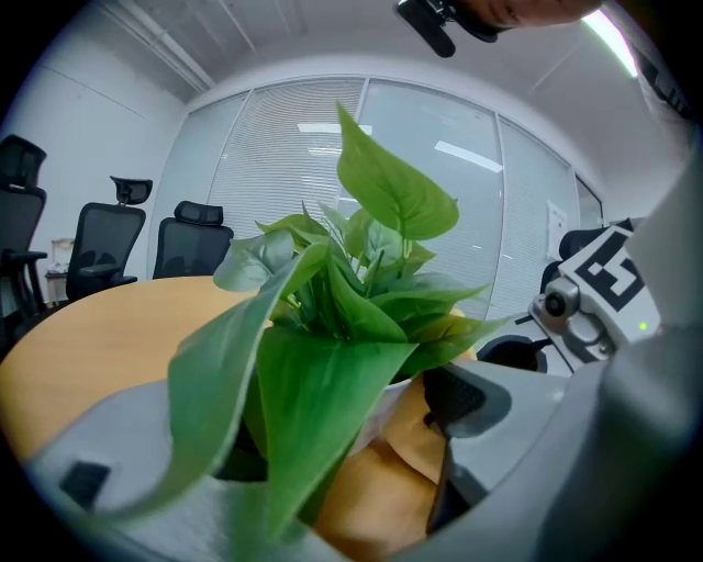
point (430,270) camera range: 96.0 centimeters
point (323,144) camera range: 95.9 centimeters
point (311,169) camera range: 97.7 centimeters
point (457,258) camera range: 94.8 centimeters
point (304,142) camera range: 96.6 centimeters
